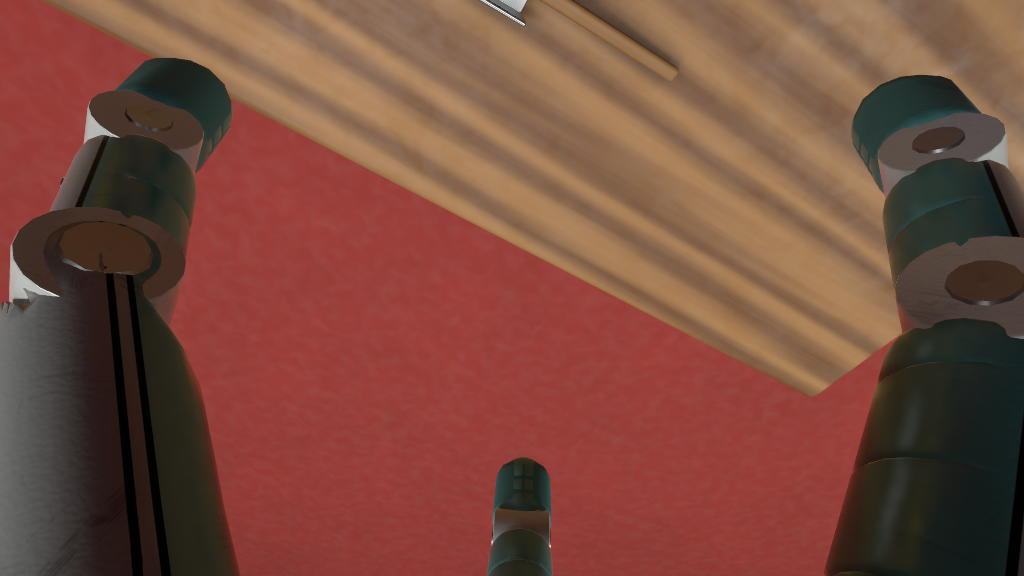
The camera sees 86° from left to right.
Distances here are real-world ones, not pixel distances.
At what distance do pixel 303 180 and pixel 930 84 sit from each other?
4.763 ft

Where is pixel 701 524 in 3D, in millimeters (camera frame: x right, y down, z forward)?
(778, 971, 2242)

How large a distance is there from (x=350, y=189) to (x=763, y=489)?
184.2 centimetres

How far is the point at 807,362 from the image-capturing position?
0.644 meters

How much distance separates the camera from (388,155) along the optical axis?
513 mm

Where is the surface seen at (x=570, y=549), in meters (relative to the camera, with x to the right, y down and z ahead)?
(0.257, 1.151, 2.403)

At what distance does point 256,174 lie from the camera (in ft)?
4.562

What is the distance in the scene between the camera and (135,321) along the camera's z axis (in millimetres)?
63

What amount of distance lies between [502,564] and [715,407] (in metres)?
1.846

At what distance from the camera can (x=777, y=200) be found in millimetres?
523

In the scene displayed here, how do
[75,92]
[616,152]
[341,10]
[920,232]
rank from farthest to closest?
[75,92], [616,152], [341,10], [920,232]

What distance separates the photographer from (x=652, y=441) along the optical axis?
1944mm

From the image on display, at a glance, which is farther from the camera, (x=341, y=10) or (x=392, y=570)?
(x=392, y=570)

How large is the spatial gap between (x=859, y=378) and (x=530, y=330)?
105.1 centimetres

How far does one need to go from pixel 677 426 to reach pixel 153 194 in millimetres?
1979

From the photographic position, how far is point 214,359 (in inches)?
70.66

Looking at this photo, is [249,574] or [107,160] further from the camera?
[249,574]

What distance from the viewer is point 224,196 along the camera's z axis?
4.699 feet

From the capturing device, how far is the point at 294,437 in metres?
2.020

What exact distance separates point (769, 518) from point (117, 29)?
2.489m

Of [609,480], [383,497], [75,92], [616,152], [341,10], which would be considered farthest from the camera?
[383,497]

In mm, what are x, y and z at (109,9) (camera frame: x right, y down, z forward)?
(-330, -228, 448)

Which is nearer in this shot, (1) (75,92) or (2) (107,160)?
(2) (107,160)
